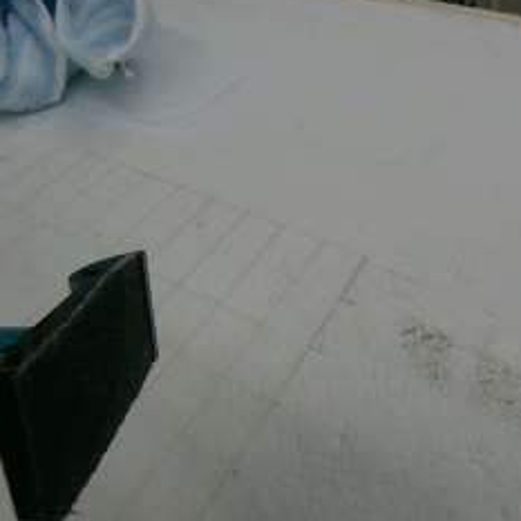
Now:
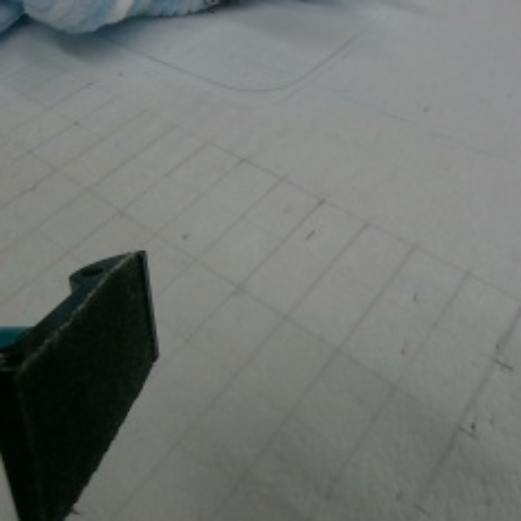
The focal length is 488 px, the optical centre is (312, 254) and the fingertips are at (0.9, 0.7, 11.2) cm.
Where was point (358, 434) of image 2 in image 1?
[232, 359]
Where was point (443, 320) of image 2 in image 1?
[302, 275]
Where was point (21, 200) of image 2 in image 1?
out of view
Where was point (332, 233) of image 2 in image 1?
[218, 222]
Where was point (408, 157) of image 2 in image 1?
[282, 162]
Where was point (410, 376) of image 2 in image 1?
[274, 316]
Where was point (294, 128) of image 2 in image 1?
[190, 148]
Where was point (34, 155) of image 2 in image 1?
out of view
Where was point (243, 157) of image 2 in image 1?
[148, 173]
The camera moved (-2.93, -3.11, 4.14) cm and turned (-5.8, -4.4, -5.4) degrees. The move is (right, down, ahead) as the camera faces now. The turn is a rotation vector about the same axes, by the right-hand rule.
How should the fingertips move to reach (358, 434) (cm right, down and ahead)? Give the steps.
Match in image 1: (232, 359)
Lens distortion: small
With the camera's turn undone = (232, 359) rotated by (5.8, 4.4, 5.4) degrees = (264, 302)
Disparity in y = 302 - 434 = -132 px
Pixels from centre = 302 - 254 = 48 px
Depth = (focal length · move down - pixels from centre · move ahead) / disparity = (488 · (-3.11) - 48 · 4.14) / (-132) = (-1517.68 - 198.72) / (-132) = -1716.4 / (-132) = 13.0 cm
Right of the camera = (x - centre x) · depth / focal length = (358 - 312) · 13.0 / 488 = 1.2 cm
Down from the camera = (y - centre y) · depth / focal length = (434 - 254) · 13.0 / 488 = 4.8 cm
Offset = (right, down, depth) - fingertips = (1.2, 4.8, 13.0) - (0.9, 0.7, 11.2) = (0.3, 4.1, 1.8) cm
Between the fingers? no
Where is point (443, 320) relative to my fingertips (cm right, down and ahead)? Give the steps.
Match in image 1: (302, 275)
Lens distortion: small
With the camera's turn undone = (302, 275) rotated by (5.8, 4.4, 5.4) degrees = (340, 226)
Disparity in x = 340 - 443 = -103 px
Pixels from centre = 340 - 312 = 28 px
Depth = (focal length · move right - pixels from centre · move ahead) / disparity = (488 · (-2.93) - 28 · 4.14) / (-103) = (-1429.84 - 115.92) / (-103) = -1545.76 / (-103) = 15.0 cm
Right of the camera = (x - centre x) · depth / focal length = (443 - 312) · 15.0 / 488 = 4.0 cm
Down from the camera = (y - centre y) · depth / focal length = (320 - 254) · 15.0 / 488 = 2.0 cm
Offset = (right, down, depth) - fingertips = (4.0, 2.0, 15.0) - (0.9, 0.7, 11.2) = (3.1, 1.3, 3.8) cm
Between the fingers? no
